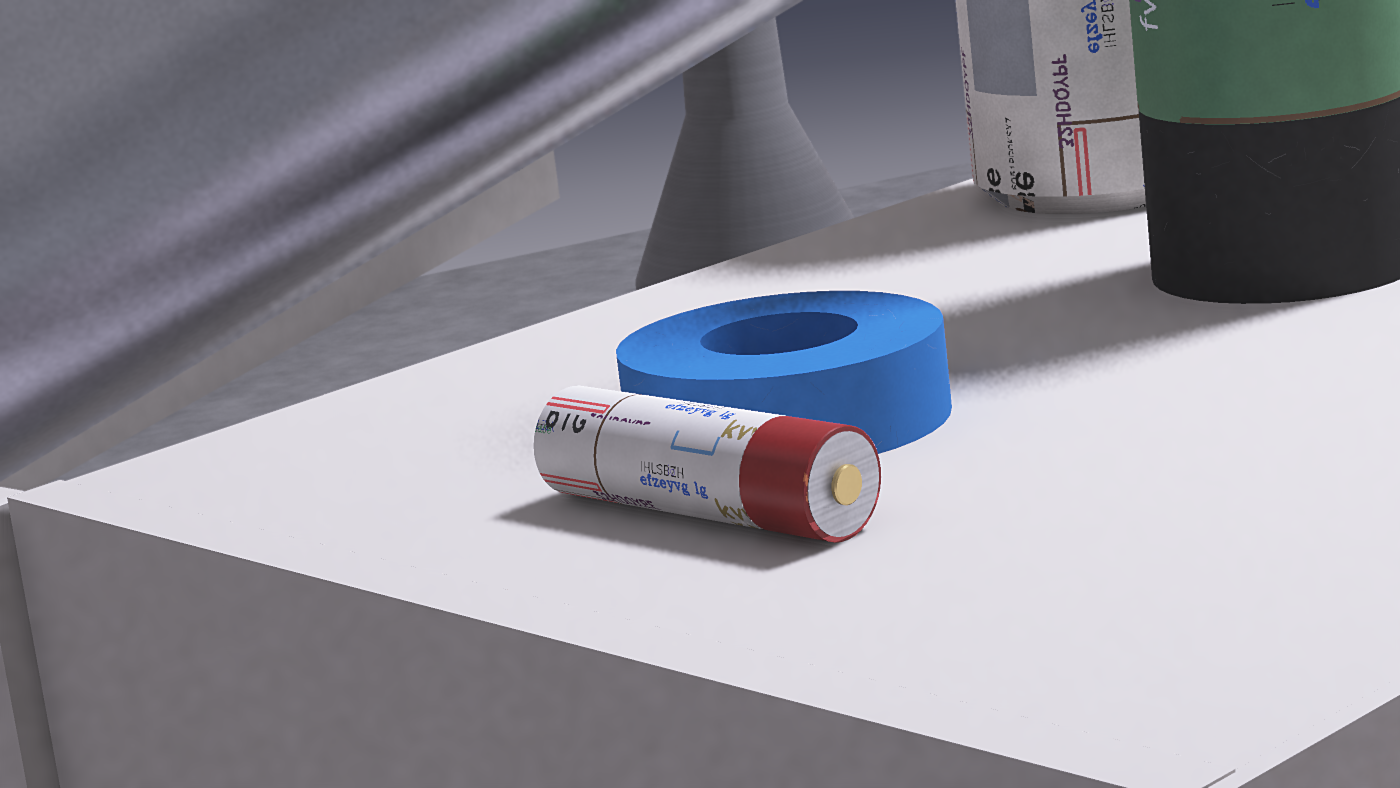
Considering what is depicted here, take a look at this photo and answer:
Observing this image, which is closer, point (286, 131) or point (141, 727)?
point (286, 131)

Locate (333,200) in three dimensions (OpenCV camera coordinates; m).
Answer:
(-0.036, -0.019, 0.308)

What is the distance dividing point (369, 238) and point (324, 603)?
0.855ft

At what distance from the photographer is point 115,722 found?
2.096ft

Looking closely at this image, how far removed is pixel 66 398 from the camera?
12.33 inches

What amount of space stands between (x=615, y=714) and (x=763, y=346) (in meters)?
0.15

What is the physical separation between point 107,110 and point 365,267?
490.4cm

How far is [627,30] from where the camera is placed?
1.010 ft

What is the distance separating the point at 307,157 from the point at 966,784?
193 mm

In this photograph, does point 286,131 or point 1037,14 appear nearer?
point 286,131

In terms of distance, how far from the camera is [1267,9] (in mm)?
662

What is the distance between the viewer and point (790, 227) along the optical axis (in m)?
0.95

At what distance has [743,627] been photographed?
51.9 cm

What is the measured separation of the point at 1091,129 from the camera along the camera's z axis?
773mm

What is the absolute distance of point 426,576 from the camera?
0.56 m

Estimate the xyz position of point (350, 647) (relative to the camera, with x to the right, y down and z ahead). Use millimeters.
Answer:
(-64, 46, 568)

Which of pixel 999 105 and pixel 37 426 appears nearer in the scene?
pixel 37 426

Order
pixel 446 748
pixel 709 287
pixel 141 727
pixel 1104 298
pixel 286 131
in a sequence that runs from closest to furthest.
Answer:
pixel 286 131
pixel 446 748
pixel 141 727
pixel 1104 298
pixel 709 287

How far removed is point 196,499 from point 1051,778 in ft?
0.79

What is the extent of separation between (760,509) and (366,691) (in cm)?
8.0

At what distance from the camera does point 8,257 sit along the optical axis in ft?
0.98

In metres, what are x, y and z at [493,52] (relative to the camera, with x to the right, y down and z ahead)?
(-0.020, -0.033, 0.302)

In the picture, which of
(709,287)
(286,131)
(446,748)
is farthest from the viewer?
(709,287)
